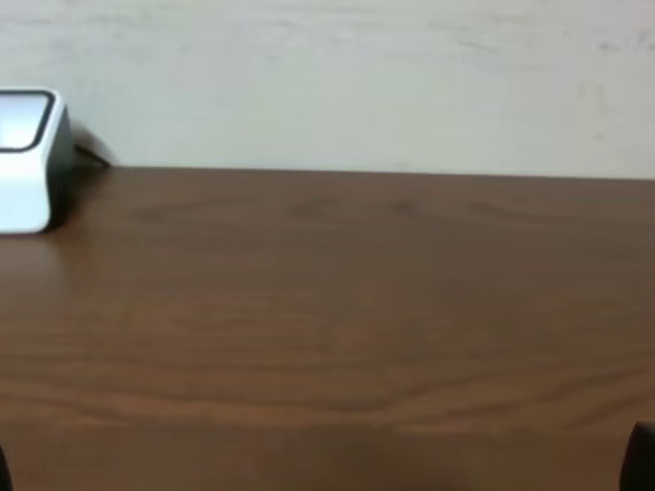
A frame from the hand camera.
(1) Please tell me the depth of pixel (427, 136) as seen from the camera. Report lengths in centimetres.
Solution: 60.2cm
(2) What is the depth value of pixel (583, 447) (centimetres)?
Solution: 31.4cm
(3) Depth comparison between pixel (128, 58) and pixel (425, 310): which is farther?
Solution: Pixel (128, 58)
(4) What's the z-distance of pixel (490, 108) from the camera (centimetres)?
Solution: 59.0cm
